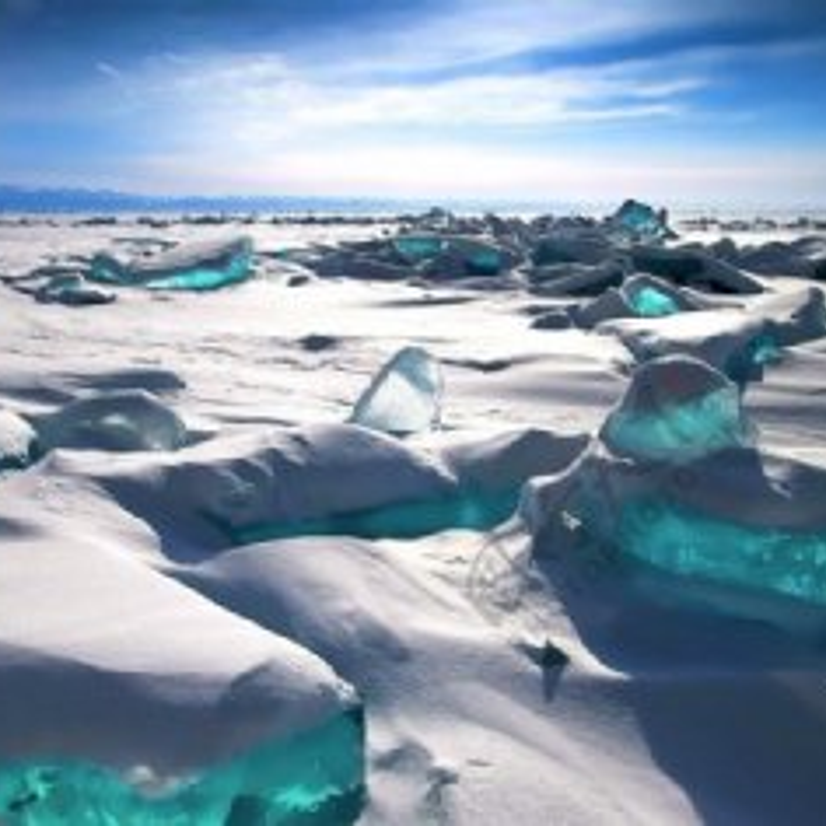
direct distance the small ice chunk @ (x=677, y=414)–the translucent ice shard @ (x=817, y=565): 0.64 metres
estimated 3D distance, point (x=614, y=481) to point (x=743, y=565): 0.42 metres
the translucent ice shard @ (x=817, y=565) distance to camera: 3.42 metres
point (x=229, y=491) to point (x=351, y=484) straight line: 0.40 metres
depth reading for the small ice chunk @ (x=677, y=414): 3.85 metres
